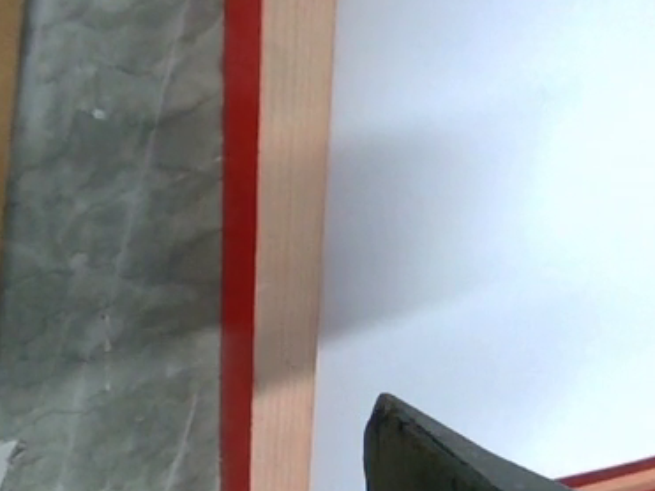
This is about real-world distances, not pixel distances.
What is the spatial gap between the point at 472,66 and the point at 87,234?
0.103 m

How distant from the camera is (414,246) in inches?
8.19

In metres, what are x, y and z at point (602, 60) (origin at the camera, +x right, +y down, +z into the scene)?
(0.070, -0.048, 0.223)

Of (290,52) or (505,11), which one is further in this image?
(505,11)

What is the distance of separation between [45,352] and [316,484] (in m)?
0.090

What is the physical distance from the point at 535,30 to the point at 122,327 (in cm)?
12.7

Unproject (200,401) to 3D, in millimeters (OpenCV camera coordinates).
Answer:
(-32, 40, 190)

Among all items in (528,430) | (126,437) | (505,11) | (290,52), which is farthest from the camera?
(528,430)

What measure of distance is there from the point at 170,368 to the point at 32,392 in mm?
34

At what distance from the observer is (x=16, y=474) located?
16.9 cm

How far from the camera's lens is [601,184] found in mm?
236

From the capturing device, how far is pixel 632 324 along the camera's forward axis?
0.259 m

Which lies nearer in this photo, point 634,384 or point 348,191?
point 348,191

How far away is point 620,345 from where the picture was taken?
25.9 centimetres

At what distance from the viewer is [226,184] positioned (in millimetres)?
176

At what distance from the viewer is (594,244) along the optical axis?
0.792ft

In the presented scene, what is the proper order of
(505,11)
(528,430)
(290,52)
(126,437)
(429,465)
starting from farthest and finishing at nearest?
(528,430), (505,11), (126,437), (290,52), (429,465)

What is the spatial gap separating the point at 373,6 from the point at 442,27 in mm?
20

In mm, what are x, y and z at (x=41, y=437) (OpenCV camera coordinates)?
(-68, 46, 170)

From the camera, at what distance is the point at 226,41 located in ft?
0.551

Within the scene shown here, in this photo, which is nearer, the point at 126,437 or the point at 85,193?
the point at 85,193

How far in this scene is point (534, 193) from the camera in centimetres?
22.4

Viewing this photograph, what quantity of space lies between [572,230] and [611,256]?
0.019 m
